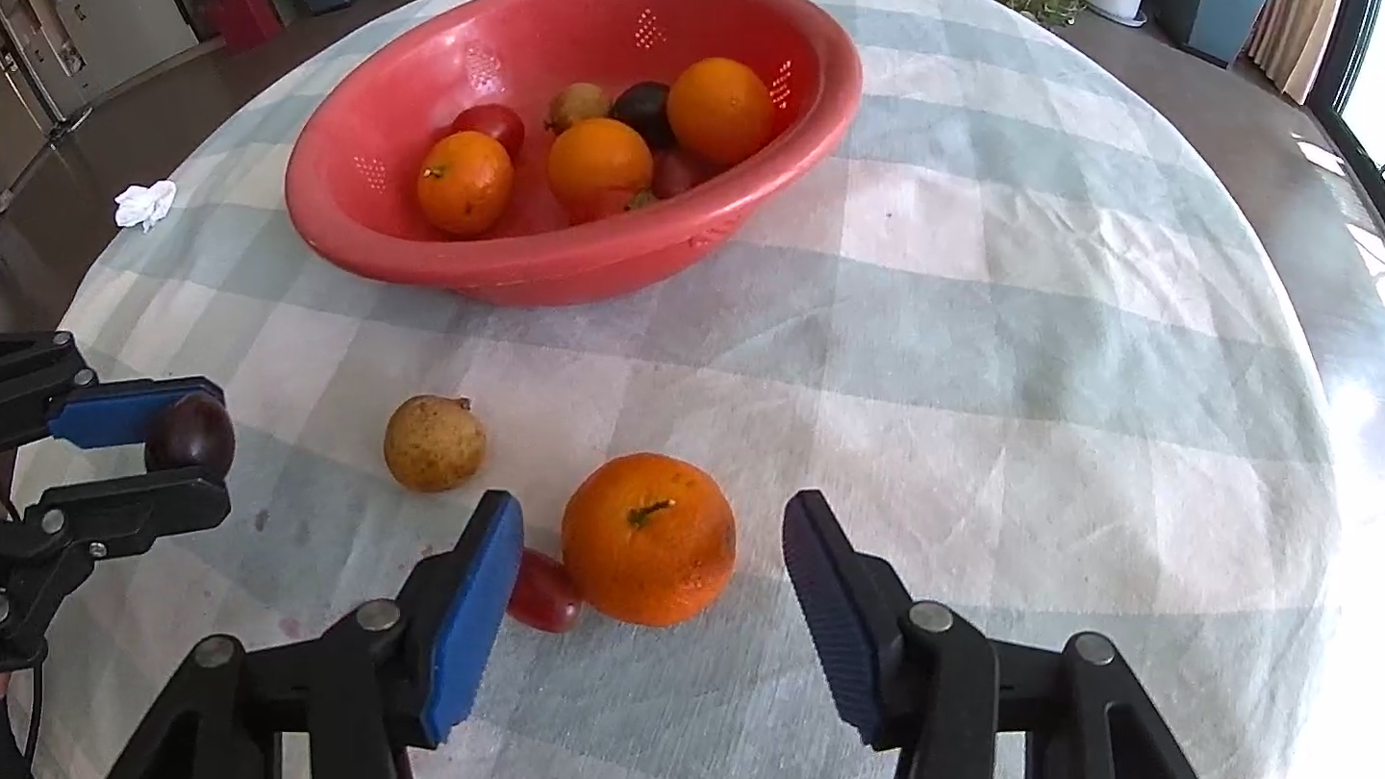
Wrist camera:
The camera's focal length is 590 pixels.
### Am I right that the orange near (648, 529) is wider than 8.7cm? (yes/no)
No

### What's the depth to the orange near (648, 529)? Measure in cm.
The depth is 11.6cm.

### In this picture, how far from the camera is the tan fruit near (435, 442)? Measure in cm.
Its depth is about 14.4cm.

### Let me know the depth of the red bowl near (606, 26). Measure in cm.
The depth is 23.9cm.

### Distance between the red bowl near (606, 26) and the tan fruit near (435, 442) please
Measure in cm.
Around 20.0cm, point to point.

